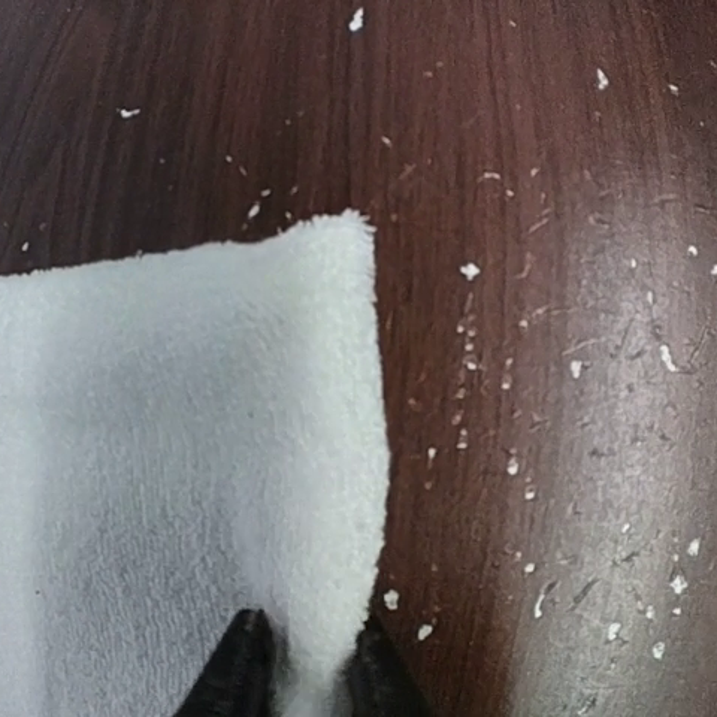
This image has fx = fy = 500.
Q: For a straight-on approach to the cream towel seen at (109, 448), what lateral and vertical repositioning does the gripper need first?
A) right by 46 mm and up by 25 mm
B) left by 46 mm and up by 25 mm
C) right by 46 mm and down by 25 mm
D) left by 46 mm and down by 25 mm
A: B
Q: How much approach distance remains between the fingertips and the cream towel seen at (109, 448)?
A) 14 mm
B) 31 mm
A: B
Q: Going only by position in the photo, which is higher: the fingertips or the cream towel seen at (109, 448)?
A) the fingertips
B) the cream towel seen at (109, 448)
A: B
